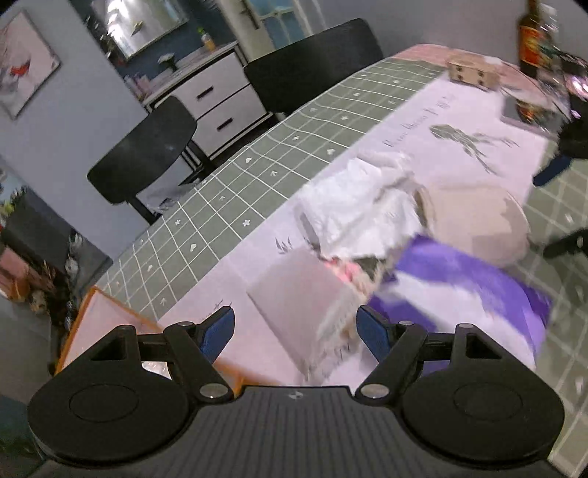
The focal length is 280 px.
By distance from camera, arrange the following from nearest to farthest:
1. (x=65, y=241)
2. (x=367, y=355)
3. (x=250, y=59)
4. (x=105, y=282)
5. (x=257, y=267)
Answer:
(x=367, y=355) → (x=257, y=267) → (x=105, y=282) → (x=250, y=59) → (x=65, y=241)

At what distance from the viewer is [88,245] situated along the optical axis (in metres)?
2.417

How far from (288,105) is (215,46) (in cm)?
171.0

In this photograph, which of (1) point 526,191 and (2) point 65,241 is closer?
(1) point 526,191

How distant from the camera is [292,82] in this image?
60.6 cm

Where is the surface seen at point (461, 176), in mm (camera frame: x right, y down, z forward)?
(205, -84, 282)

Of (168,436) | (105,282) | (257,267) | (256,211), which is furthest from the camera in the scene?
(105,282)

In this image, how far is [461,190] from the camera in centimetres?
26.5

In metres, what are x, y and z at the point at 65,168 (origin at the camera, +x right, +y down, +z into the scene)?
(-1.440, -0.482, 1.233)

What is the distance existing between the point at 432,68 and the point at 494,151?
32.6 centimetres

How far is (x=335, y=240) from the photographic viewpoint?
0.298m

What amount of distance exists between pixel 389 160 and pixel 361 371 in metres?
0.265

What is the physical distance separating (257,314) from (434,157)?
0.298 metres

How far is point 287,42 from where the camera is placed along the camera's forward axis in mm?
1359

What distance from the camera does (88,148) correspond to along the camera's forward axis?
1.275m

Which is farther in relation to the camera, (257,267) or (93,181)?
(93,181)

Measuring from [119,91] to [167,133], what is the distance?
3.204ft

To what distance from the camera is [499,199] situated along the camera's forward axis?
23.5 cm

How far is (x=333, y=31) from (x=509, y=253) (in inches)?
27.16

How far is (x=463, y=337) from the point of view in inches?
3.02

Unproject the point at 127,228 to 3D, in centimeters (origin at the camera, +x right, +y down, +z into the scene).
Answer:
(-121.0, -12.2, 174.1)

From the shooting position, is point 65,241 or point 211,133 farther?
point 65,241

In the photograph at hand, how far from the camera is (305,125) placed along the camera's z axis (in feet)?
1.559
